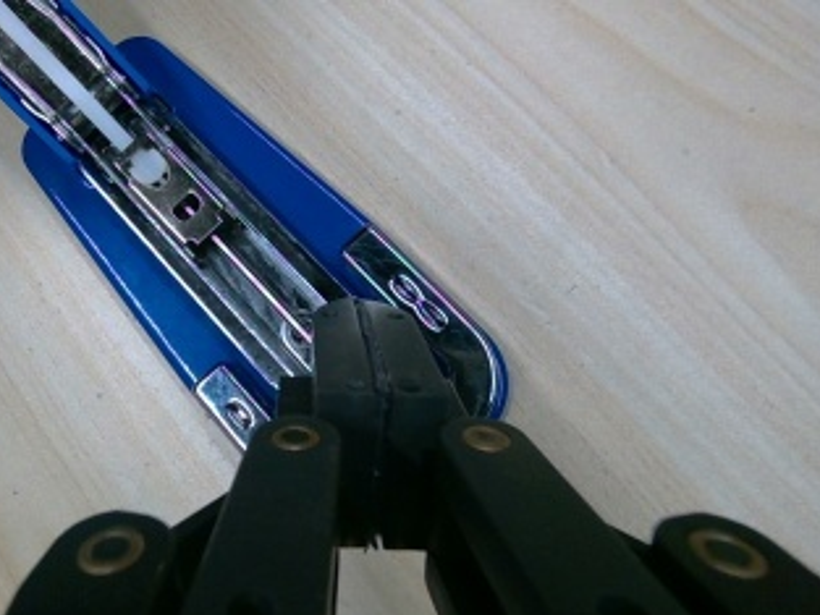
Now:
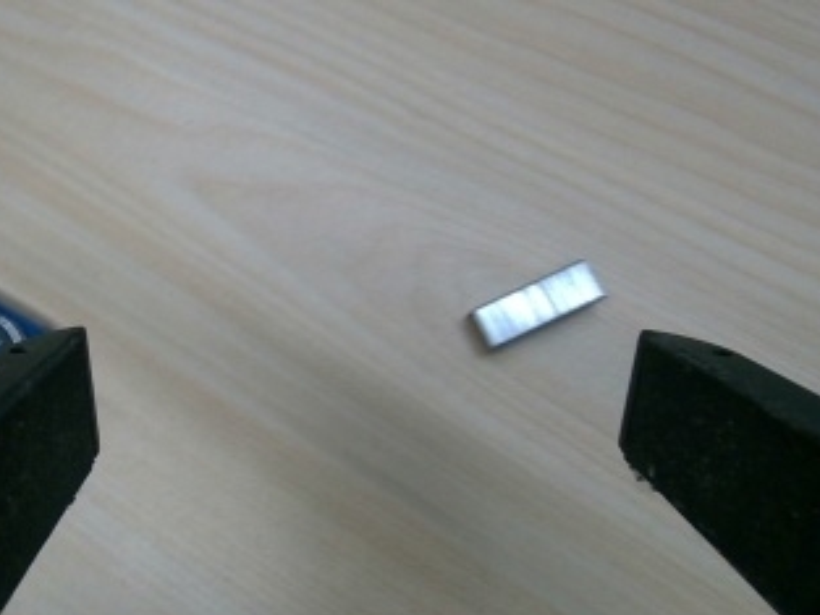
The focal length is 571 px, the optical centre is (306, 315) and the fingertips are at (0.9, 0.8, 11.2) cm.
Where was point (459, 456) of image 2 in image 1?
out of view
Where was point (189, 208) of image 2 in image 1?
[730, 234]
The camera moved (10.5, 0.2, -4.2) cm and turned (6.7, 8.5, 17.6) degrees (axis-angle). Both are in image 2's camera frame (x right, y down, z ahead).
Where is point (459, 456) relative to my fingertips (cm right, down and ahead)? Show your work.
Match in image 1: out of view, so can't triangulate
Depth by eye ≈ 15.9 cm
Right of the camera = (x - centre x) * depth / focal length = (459 - 306) * 15.9 / 571 = 4.3 cm
Down from the camera = (y - centre y) * depth / focal length = (456 - 315) * 15.9 / 571 = 3.9 cm
Offset = (right, down, depth) - fingertips = (4.3, 3.9, 15.9) - (0.9, 0.8, 11.2) = (3.4, 3.1, 4.7) cm
Between the fingers? no
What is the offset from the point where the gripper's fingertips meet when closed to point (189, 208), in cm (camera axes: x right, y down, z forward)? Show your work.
Match in image 1: (730, 234)
Lens distortion: small
With the camera's turn undone = (730, 234) rotated by (-6.7, -8.5, -17.6) degrees = (576, 205)
Disparity in x = 576 - 189 = 387 px
Pixels from centre = 576 - 306 = 270 px
Depth = (focal length * move right - pixels from centre * move ahead) / disparity = (571 * 10.5 - 270 * (-4.2)) / 387 = (5995.5 - (-1134)) / 387 = 7129.5 / 387 = 18.4 cm
Right of the camera = (x - centre x) * depth / focal length = (189 - 306) * 18.4 / 571 = -3.8 cm
Down from the camera = (y - centre y) * depth / focal length = (208 - 315) * 18.4 / 571 = -3.4 cm
Offset = (right, down, depth) - fingertips = (-3.8, -3.4, 18.4) - (0.9, 0.8, 11.2) = (-4.7, -4.2, 7.2) cm
Between the fingers? no
